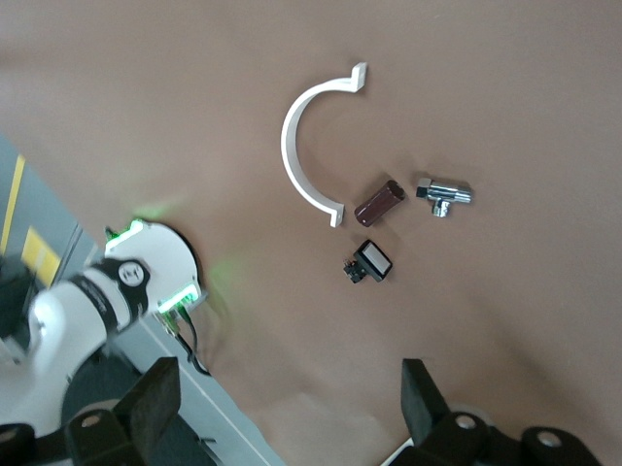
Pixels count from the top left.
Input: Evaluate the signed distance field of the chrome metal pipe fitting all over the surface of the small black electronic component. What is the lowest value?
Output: 9.3 cm
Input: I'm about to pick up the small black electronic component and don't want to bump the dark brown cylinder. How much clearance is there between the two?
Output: 3.1 cm
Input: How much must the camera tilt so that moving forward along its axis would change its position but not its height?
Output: 52 deg
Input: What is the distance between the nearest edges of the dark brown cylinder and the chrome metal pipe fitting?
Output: 1.6 cm
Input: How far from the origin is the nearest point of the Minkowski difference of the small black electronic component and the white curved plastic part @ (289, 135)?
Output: 4.2 cm
